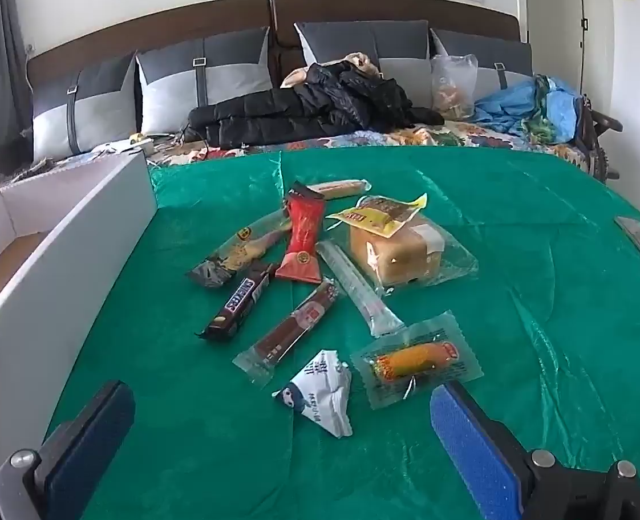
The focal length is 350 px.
Q: What's the depth to the spot at (190, 100)? Round it.
A: roughly 46 inches
Q: What's the depth to the spot at (178, 32)? Round it.
A: roughly 47 inches
Q: What's the depth to the spot at (104, 113)? Round it.
A: roughly 46 inches
Q: What's the depth to the spot at (126, 277)? Round it.
A: roughly 14 inches
Q: What's the depth to the spot at (372, 110)? Round it.
A: roughly 41 inches
Q: What's the depth to the spot at (90, 165)? Round it.
A: roughly 16 inches
Q: Check: the spot at (542, 264) nearer than 8 inches to camera?
A: no
Q: Could you tell me how far apart the spot at (104, 113) and the spot at (90, 165) really are? Round it.
A: roughly 41 inches
